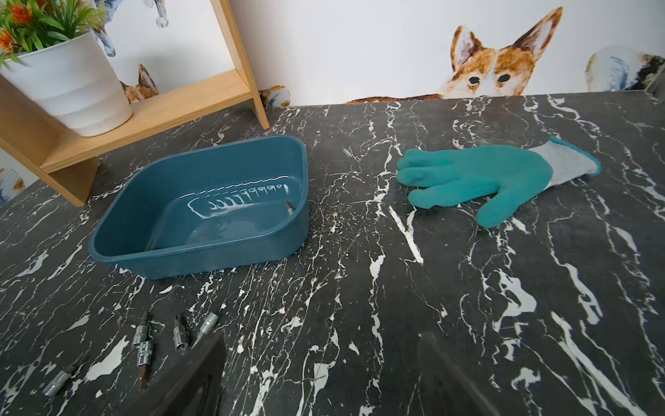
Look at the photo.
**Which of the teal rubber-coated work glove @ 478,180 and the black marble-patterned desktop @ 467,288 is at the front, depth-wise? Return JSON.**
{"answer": "black marble-patterned desktop"}

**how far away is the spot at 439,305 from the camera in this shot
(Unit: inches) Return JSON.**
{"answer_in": 8.5}

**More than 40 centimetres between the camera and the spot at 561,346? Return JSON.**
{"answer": false}

